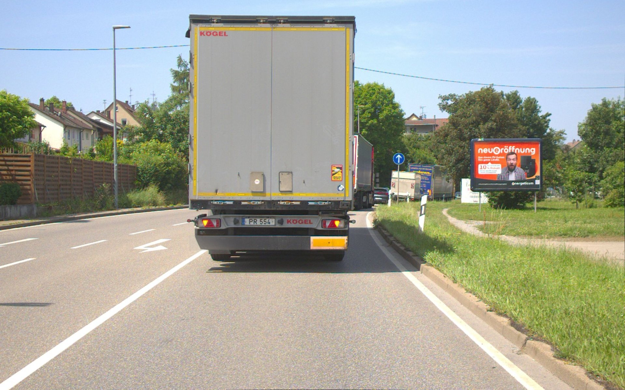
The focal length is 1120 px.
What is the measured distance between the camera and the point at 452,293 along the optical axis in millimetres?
14634

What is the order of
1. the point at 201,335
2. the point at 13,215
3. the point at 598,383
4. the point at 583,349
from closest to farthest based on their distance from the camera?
the point at 598,383 → the point at 583,349 → the point at 201,335 → the point at 13,215

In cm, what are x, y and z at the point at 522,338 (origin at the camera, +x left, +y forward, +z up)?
(-191, 1006, -132)

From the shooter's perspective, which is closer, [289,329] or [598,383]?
[598,383]

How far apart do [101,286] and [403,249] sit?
382 inches

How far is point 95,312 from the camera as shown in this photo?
12500mm

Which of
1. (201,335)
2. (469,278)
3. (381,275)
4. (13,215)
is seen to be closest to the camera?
(201,335)

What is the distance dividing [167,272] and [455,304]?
5.70 m

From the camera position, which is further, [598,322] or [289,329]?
[289,329]

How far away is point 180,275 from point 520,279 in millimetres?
5658

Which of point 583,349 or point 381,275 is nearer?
point 583,349

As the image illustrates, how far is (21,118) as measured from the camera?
35.4 m

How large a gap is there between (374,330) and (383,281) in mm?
5111

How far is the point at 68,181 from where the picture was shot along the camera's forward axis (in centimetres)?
4114

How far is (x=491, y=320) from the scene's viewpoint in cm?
1175

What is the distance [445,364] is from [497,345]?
46.6 inches

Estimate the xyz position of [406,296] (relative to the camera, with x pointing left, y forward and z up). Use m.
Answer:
(-1.22, 14.26, -1.34)

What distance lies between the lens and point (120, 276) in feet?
55.3

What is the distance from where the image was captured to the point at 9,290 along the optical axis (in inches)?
581

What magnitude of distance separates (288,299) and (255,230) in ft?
14.2

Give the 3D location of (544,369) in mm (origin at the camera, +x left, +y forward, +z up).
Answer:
(-1867, 8893, -1412)

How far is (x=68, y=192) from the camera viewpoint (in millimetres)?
41208

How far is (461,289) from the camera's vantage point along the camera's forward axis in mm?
14140
